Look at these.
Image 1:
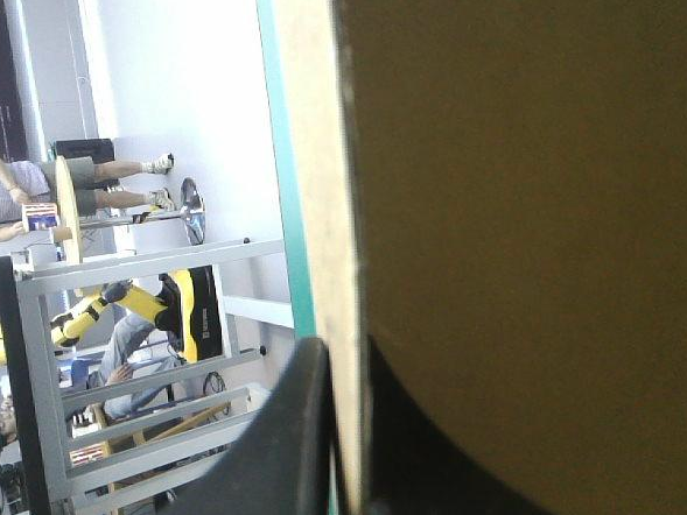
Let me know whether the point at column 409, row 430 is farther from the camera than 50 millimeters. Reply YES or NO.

YES.

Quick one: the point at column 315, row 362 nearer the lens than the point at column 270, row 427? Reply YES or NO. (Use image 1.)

NO.

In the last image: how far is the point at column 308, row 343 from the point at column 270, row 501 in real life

About 49 millimeters.

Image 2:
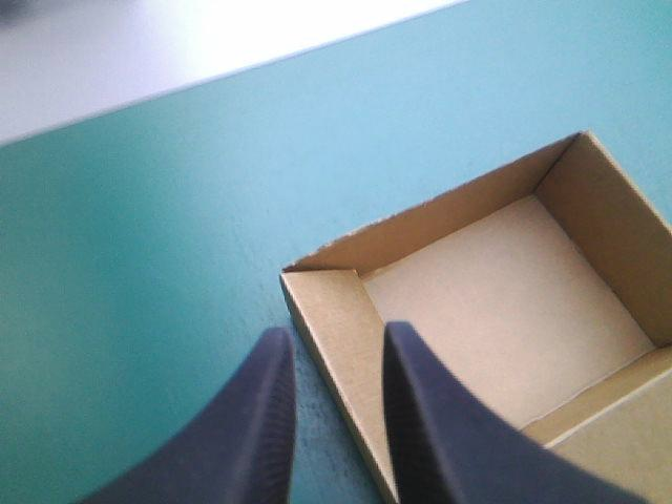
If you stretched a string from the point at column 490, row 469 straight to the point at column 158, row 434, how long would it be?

About 446 millimeters.

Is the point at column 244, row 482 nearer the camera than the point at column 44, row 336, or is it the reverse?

The point at column 244, row 482.

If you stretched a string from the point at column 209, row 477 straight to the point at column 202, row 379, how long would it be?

About 431 millimeters.

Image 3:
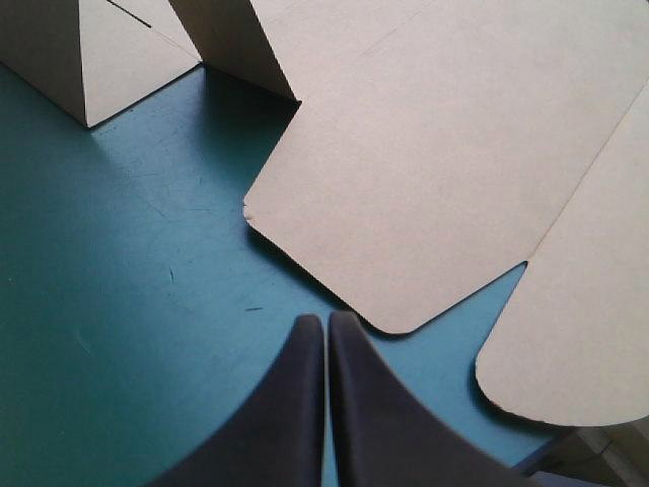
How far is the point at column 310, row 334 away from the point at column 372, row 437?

About 37 millimeters.

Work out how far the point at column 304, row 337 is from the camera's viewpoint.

About 102 millimeters.

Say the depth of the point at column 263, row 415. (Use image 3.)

About 76 millimeters.

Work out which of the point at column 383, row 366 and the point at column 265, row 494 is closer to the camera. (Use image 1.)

The point at column 265, row 494.

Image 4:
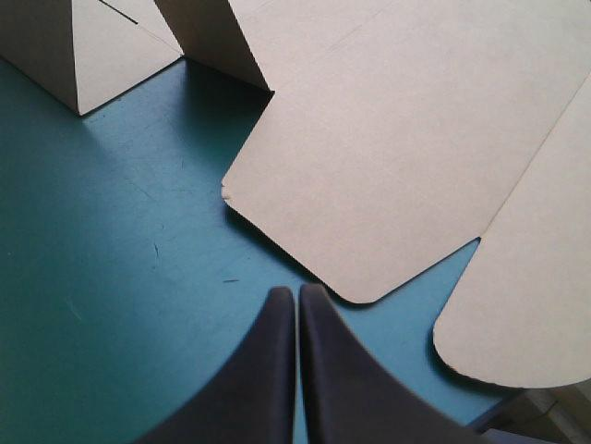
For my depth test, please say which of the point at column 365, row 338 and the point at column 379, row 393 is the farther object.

The point at column 365, row 338.

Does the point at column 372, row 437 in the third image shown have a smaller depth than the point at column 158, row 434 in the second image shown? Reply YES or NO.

YES.

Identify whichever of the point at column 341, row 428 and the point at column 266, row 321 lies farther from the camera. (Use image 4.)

The point at column 266, row 321.

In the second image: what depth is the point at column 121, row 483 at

About 64 millimeters.

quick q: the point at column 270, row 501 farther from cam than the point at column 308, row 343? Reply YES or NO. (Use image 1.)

NO.

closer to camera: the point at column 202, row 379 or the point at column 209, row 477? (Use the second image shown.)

The point at column 209, row 477.

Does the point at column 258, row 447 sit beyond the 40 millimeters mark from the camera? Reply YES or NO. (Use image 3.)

YES.

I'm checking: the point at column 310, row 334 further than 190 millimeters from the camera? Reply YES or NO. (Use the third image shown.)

NO.

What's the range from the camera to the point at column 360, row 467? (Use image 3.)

About 61 millimeters.

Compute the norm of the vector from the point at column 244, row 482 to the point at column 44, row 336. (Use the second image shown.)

About 497 millimeters.

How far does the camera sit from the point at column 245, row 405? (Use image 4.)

About 68 millimeters.

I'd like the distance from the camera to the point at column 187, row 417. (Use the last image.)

About 65 millimeters.

